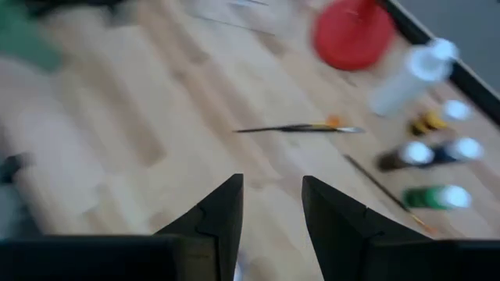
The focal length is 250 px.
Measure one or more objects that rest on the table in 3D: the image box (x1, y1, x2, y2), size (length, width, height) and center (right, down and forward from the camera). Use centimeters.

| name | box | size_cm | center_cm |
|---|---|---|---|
| white plastic bottle | [369, 38, 459, 116] | [17.4, 5.2, 16.5] | [28.6, -10.6, 37.6] |
| green paint bottle | [403, 185, 471, 210] | [3.3, 2.9, 10.0] | [25.9, 8.2, 36.2] |
| brown paint bottle | [377, 141, 434, 172] | [7.0, 3.0, 10.1] | [24.4, 2.9, 37.6] |
| yellow paint bottle | [409, 100, 470, 136] | [3.7, 2.9, 10.0] | [28.1, -2.8, 38.9] |

